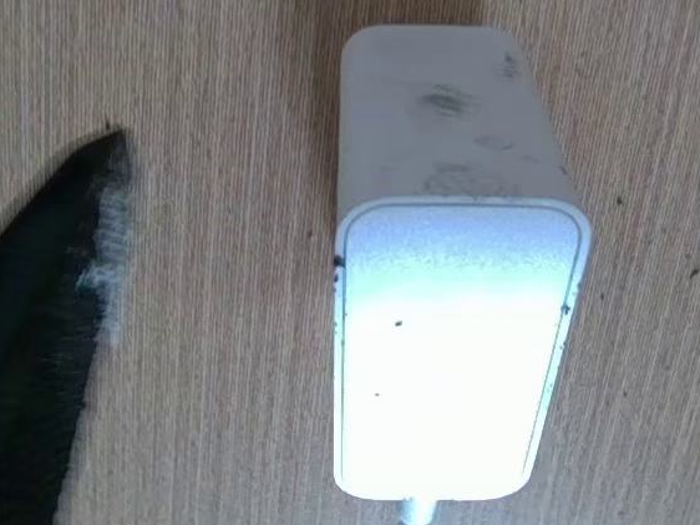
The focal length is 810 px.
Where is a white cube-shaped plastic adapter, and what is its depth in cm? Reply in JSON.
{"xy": [460, 225], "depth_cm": 9.7}
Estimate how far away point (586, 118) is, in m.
0.162
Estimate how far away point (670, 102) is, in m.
0.162
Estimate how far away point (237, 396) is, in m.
0.184
